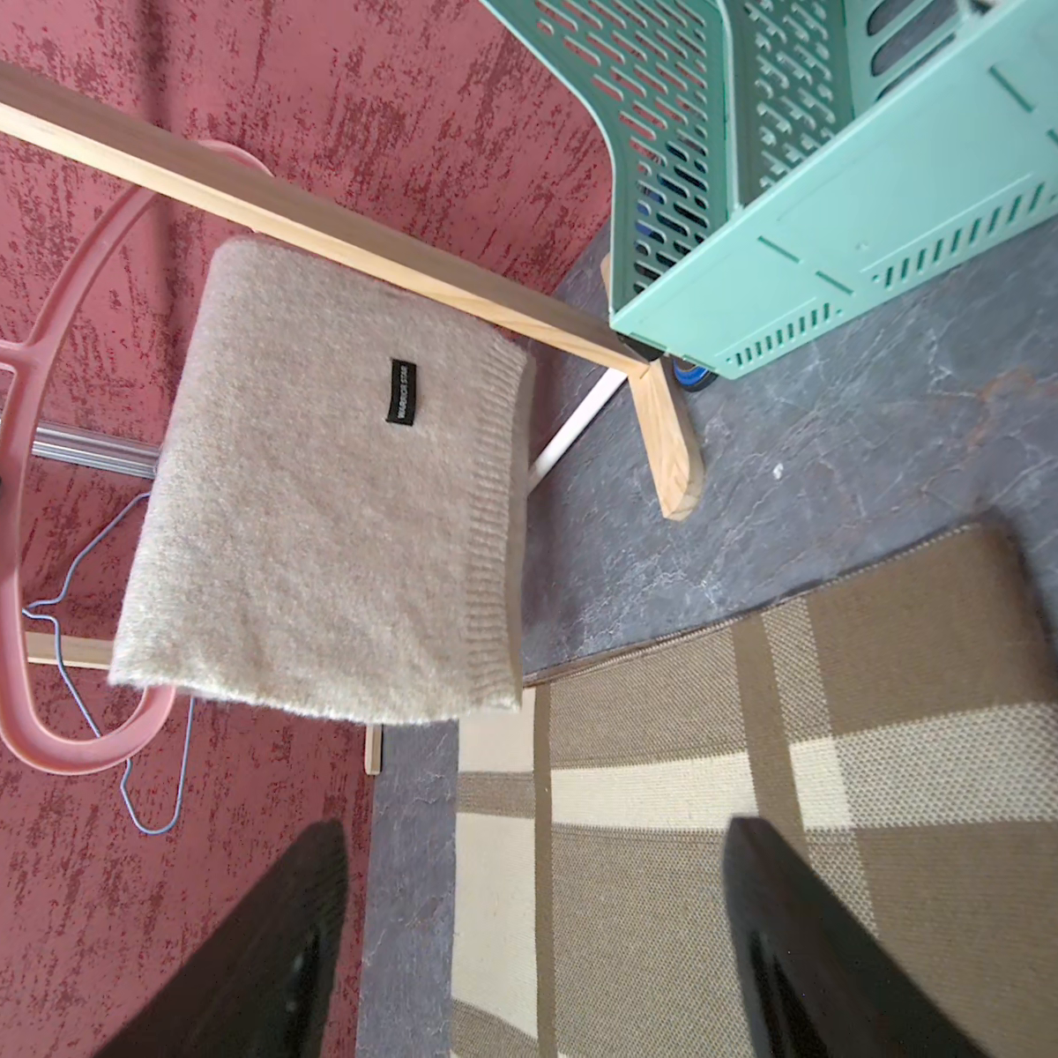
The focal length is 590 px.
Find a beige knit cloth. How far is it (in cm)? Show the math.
Pixel: (322, 592)
Opposite edges: (160, 456), (524, 515)
Size in the image = √((524 − 160)² + (515 − 456)²) = 369 px
Physical size ≈ 24.9 cm
Depth = focal length × physical size ÷ size in the image = 590 × 24.9 ÷ 369 = 39.8 cm
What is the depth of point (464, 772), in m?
0.52
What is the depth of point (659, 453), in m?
0.37
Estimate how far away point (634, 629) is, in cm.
37.7
